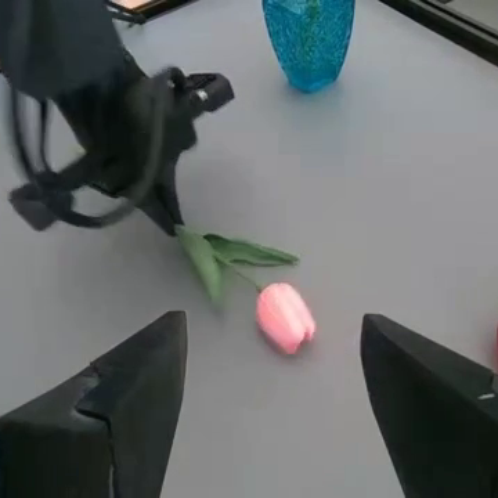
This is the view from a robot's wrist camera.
If the arm must stay on the far side of the green leaf at pixel x=192, y=241 from the pink tulip at pixel x=287, y=324, which side of the green leaf at pixel x=192, y=241 should it be on, left or right? Left
If this photo were mirrored horizontally, which would appear on the left, the green leaf at pixel x=192, y=241 or the pink tulip at pixel x=287, y=324? The pink tulip
